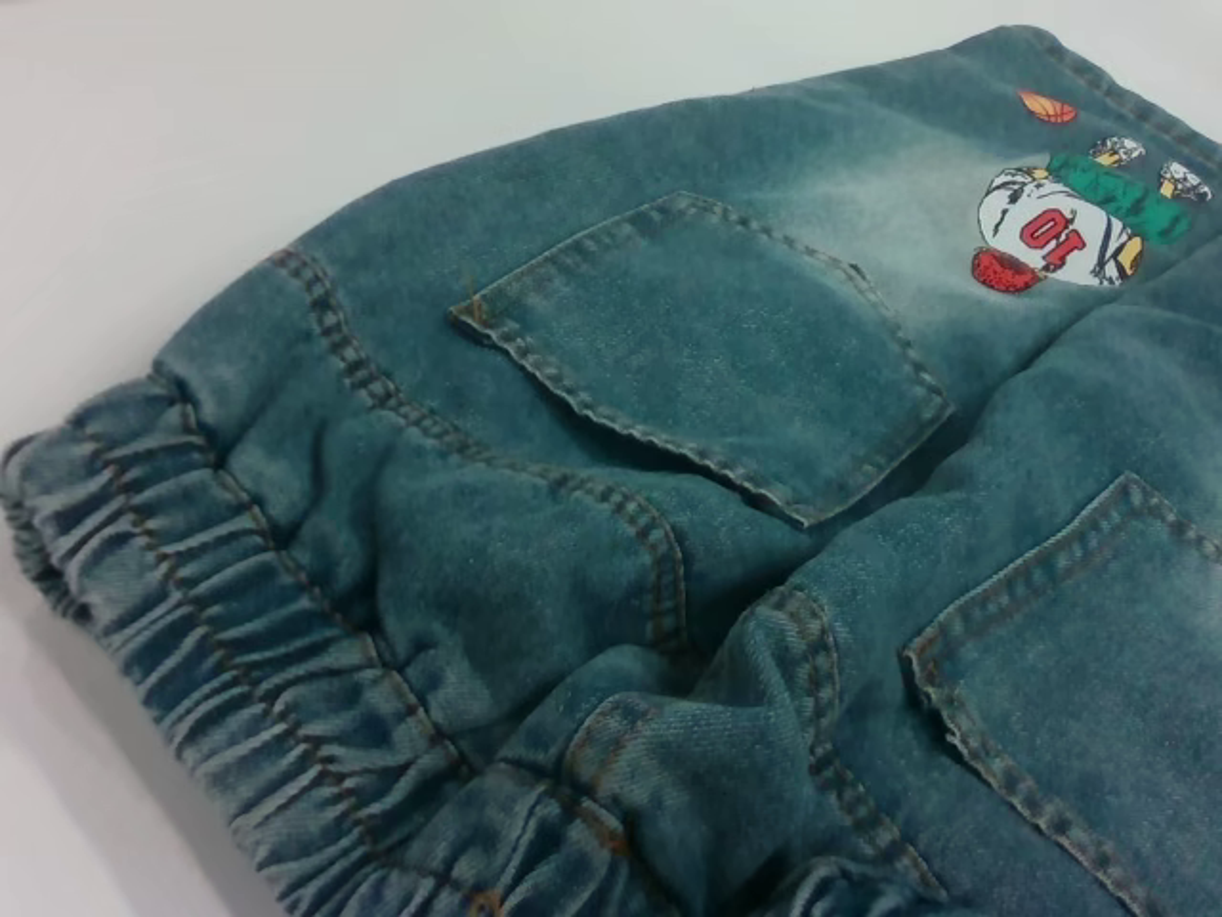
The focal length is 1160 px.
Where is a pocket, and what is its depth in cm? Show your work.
Pixel: (697, 333)
Endpoints: (544, 255), (921, 442)
Size in pixels = sqrt((921 - 544)**2 + (442 - 255)**2) = 421 px
True size ~ 12.0 cm
Distance from the camera = focal length * true size / size in pixels = 1160 * 12.0 / 421 = 33.1 cm
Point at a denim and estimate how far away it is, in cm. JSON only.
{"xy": [684, 511], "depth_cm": 27.0}
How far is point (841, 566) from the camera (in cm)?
27.0
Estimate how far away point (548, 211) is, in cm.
34.5
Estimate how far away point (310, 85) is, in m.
0.373
